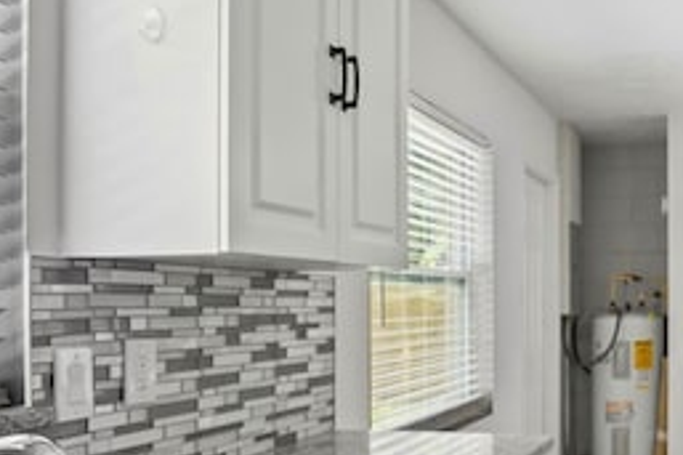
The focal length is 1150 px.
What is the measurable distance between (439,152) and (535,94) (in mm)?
1613

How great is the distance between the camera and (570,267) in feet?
24.6

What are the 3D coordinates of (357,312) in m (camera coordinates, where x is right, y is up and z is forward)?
(0.05, -0.26, 3.52)

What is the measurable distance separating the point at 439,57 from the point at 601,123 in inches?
118

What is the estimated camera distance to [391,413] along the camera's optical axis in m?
4.12

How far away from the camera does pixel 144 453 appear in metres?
2.19

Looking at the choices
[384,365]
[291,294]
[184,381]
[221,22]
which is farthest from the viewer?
[384,365]

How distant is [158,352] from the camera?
2254mm

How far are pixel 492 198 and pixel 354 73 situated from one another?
3.35 m

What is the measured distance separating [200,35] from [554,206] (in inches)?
211

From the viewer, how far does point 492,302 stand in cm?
574

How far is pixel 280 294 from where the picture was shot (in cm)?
284

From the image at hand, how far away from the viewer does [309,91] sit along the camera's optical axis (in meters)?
2.19

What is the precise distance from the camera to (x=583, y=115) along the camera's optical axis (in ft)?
22.8

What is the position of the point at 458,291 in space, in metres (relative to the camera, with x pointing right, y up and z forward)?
(0.54, -0.29, 5.22)

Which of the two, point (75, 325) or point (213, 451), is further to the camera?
point (213, 451)

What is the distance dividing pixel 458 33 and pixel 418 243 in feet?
2.97

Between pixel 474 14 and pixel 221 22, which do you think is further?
pixel 474 14

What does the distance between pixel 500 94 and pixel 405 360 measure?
1.78 m

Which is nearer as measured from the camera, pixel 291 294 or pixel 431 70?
pixel 291 294

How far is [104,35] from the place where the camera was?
1.98 m

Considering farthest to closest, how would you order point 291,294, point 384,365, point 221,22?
point 384,365, point 291,294, point 221,22

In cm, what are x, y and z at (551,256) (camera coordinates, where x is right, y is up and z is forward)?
(127, -18, 689)
